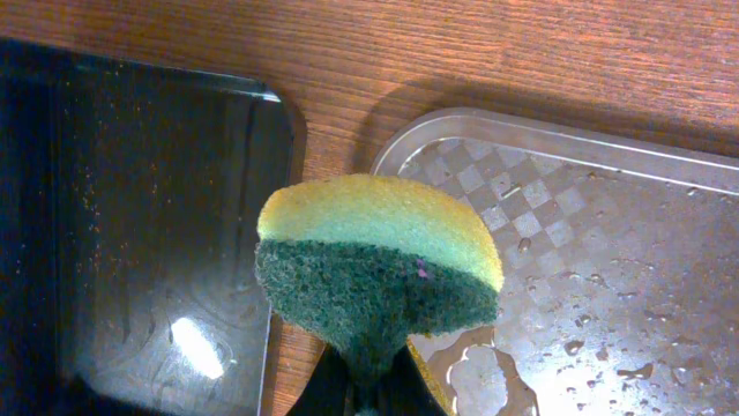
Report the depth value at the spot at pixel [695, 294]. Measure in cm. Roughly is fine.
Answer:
It's roughly 20 cm from the lens.
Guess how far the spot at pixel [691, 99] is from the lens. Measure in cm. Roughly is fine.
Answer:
Looks like 18 cm.
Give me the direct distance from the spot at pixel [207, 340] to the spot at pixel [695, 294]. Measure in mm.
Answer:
Somewhere around 294 mm.
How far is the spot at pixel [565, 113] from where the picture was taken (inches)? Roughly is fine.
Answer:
Roughly 8 in.
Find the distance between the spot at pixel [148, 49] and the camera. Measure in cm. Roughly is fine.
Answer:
I'd say 23 cm.
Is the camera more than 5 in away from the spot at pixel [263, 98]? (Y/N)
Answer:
Y
